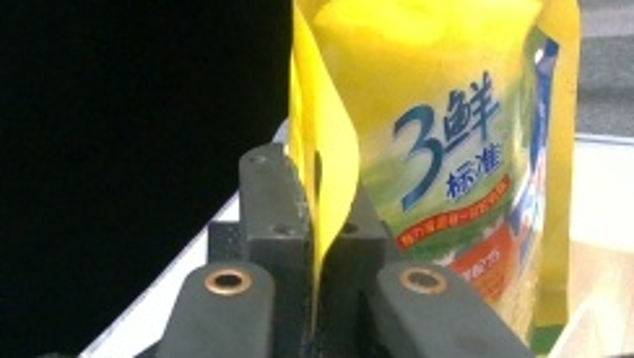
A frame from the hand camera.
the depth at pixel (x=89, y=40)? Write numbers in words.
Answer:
one hundred eight centimetres
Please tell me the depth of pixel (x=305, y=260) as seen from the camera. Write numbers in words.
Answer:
eight centimetres
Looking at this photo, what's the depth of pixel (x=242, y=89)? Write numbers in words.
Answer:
one hundred thirty-eight centimetres
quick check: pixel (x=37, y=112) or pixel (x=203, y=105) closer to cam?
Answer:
pixel (x=37, y=112)
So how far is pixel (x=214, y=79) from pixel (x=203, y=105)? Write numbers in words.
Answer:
seven centimetres
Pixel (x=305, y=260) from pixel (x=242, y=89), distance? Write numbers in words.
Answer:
one hundred thirty-three centimetres
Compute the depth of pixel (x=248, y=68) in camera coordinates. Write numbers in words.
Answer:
one hundred thirty-eight centimetres
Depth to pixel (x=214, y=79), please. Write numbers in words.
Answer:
one hundred thirty-two centimetres
